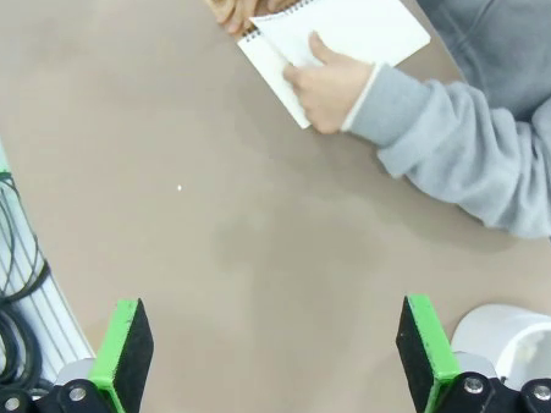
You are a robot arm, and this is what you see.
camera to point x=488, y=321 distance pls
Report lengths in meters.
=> 0.452 meters
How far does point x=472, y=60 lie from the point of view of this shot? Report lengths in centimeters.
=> 55.8 centimeters
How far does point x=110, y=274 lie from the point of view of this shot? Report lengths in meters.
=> 0.538 meters
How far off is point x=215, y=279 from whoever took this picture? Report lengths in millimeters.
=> 531 millimeters
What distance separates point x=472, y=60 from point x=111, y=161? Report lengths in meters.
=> 0.506 meters
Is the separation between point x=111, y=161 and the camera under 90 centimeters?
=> yes
